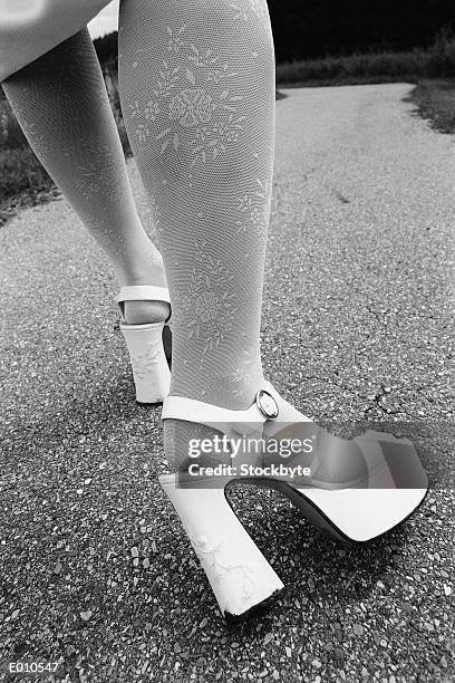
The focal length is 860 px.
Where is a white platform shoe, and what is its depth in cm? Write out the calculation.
Pixel: (316, 498)
Endpoints: (180, 518), (420, 467)
Span in the image = √((420 − 180)² + (518 − 467)²) = 245 px
Actual span ≈ 19.9 cm
Depth = focal length × actual span / span in the image = 860 × 19.9 / 245 = 69.9 cm
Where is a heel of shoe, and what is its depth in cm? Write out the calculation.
Pixel: (223, 548)
Endpoints: (174, 474), (258, 604)
Span in the image = √((258 − 174)² + (604 − 474)²) = 155 px
Actual span ≈ 12.0 cm
Depth = focal length × actual span / span in the image = 860 × 12.0 / 155 = 66.6 cm
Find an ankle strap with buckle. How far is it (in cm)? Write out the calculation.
Pixel: (224, 414)
Endpoints: (162, 413), (278, 410)
Span in the image = √((278 − 162)² + (413 − 410)²) = 116 px
Actual span ≈ 9.0 cm
Depth = focal length × actual span / span in the image = 860 × 9.0 / 116 = 66.7 cm
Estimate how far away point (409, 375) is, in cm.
102.5
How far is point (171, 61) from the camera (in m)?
0.583
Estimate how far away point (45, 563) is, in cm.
76.4
